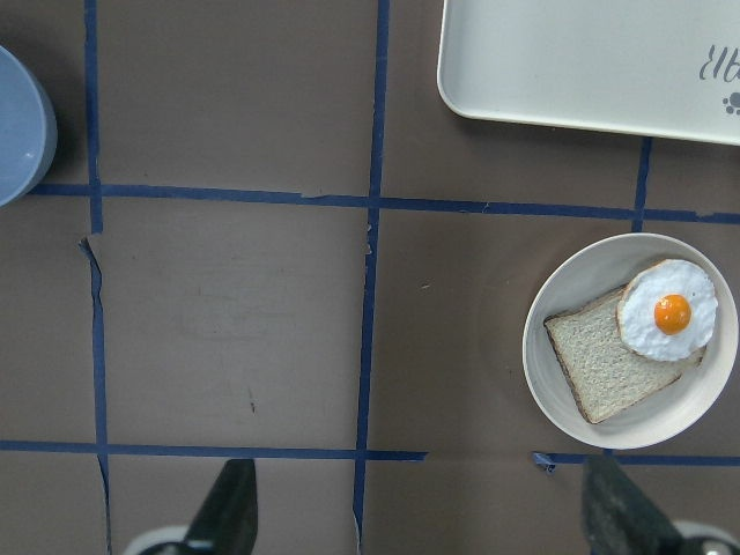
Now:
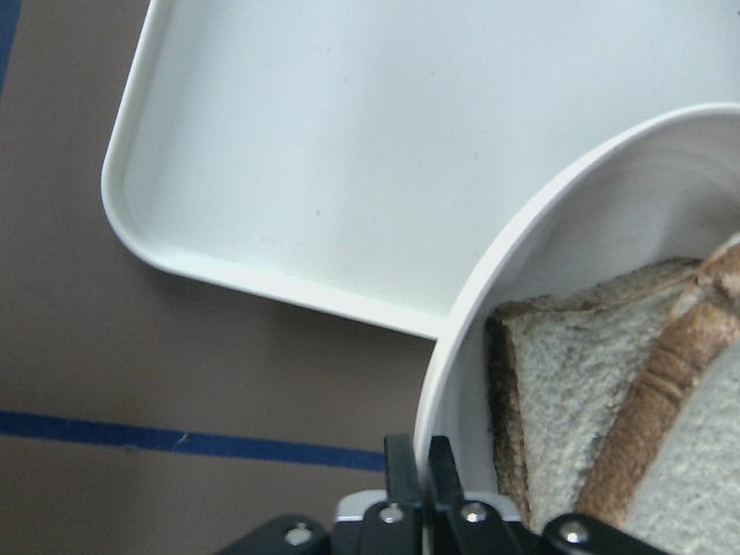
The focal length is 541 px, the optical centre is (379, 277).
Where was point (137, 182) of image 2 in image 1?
[450, 75]
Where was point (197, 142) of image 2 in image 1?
[474, 49]
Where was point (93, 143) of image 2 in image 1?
[429, 61]
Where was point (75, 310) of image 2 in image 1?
[431, 144]
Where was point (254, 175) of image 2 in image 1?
[503, 59]
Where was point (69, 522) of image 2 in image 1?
[440, 252]
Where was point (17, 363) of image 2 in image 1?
[411, 173]
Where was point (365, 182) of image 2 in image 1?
[561, 49]
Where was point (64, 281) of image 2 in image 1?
[425, 130]
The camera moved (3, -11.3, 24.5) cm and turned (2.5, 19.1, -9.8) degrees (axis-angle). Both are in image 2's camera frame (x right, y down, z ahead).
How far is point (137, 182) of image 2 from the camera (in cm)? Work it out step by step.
Match in image 1: (450, 75)
Lens distortion: small
Without the rotation = (450, 75) rotated by (-2.5, -19.1, 9.8) degrees = (300, 101)
Disparity in x = 300 - 137 = 163 px
Pixels from centre = 300 - 379 = -79 px
Depth = (focal length * move right - pixels from centre * move ahead) / disparity = (541 * 3 - (-79) * 24.5) / 163 = (1623 - (-1935.5)) / 163 = 3558.5 / 163 = 21.8 cm
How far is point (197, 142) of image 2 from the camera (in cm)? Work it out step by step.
Match in image 1: (474, 49)
Lens distortion: small
Without the rotation = (474, 49) rotated by (-2.5, -19.1, 9.8) degrees = (327, 83)
Disparity in x = 327 - 197 = 130 px
Pixels from centre = 327 - 379 = -52 px
Depth = (focal length * move right - pixels from centre * move ahead) / disparity = (541 * 3 - (-52) * 24.5) / 130 = (1623 - (-1274)) / 130 = 2897 / 130 = 22.3 cm
